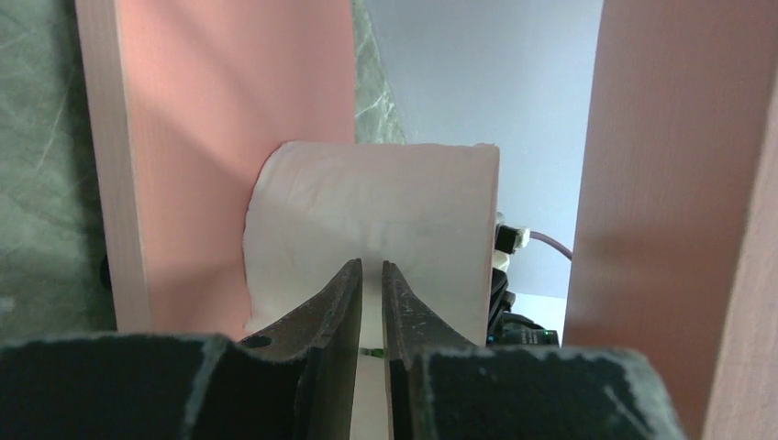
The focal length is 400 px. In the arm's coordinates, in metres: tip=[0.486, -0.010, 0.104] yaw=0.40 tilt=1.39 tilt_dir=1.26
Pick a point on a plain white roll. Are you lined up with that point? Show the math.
Plain white roll: pixel (376, 203)
Going straight down, the gripper lands at: (371, 268)
Error right in the picture ~ 0.010 m
Error up in the picture ~ 0.024 m
Picture right, in the arm's axes = (cos(yaw), sin(yaw)) = (cos(0.40), sin(0.40)) = (0.921, 0.389)
Picture up, in the arm's axes = (-sin(yaw), cos(yaw)) = (-0.389, 0.921)
Move = error right * picture right + error up * picture up = 0.010 * (0.921, 0.389) + 0.024 * (-0.389, 0.921) = (0.000, 0.026) m
New position = tip + move = (0.486, -0.010) + (0.000, 0.026) = (0.486, 0.016) m
Length of the move = sqrt(0.000**2 + 0.026**2) = 0.026 m
Lined up (within 0.02 m)? 0.026 >= 0.02, so no
